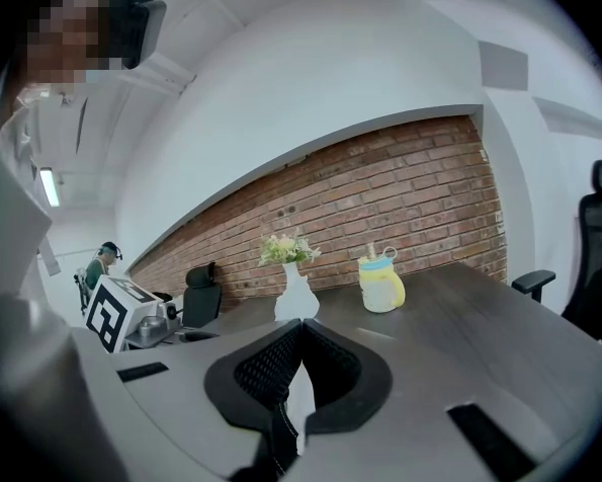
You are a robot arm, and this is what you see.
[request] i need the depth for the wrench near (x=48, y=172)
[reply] I can't see the wrench here.
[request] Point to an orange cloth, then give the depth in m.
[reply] I don't see any orange cloth in this image.
